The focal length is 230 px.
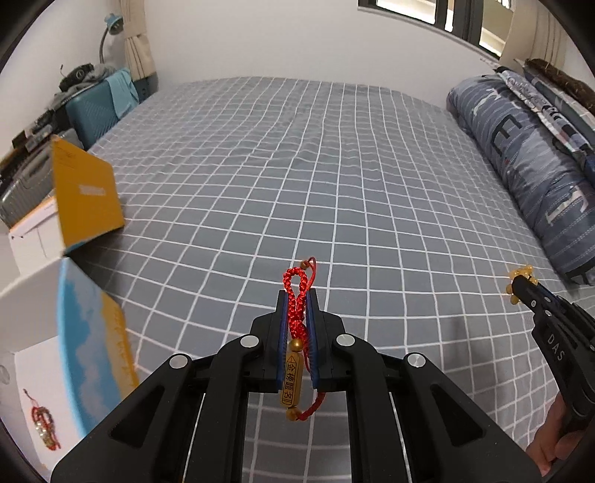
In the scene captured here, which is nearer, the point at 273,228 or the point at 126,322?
the point at 126,322

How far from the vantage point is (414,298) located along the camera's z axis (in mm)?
261

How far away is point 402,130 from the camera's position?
23.95 inches

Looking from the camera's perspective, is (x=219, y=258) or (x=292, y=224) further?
(x=292, y=224)

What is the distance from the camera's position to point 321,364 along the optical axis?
0.218 feet

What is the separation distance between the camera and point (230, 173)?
1.406ft

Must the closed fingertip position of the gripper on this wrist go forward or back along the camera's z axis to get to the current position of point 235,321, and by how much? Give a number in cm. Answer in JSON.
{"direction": "forward", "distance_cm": 10.4}

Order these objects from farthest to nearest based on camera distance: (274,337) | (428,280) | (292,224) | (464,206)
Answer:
(464,206) → (292,224) → (428,280) → (274,337)

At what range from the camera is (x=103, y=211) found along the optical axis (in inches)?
9.67

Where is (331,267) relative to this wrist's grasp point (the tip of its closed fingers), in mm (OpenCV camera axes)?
(46, -5, 161)

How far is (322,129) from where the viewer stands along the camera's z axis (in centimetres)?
57.9

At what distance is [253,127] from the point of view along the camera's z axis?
1.882 feet

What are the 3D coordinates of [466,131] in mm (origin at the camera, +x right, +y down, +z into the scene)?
(689, -454, 644)

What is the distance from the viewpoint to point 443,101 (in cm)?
72.6

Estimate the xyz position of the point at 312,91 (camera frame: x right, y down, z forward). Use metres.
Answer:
(0.064, -0.577, 0.727)

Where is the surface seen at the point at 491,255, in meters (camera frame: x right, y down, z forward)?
(0.367, 0.021, 0.312)

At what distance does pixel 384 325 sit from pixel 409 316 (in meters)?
0.04

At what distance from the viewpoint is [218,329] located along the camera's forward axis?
0.744 ft

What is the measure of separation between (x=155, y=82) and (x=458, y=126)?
1.46 meters

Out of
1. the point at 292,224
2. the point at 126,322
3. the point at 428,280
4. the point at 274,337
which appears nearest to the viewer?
the point at 274,337

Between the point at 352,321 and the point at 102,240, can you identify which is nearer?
the point at 352,321

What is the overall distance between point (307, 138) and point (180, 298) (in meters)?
0.48

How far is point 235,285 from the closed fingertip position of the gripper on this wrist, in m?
0.15

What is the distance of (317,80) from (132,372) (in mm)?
1061

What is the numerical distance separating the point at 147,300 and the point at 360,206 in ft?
1.17

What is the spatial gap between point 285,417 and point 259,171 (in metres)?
0.41

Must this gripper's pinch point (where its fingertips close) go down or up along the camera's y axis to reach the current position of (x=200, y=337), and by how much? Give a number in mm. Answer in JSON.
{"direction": "down", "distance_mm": 66}
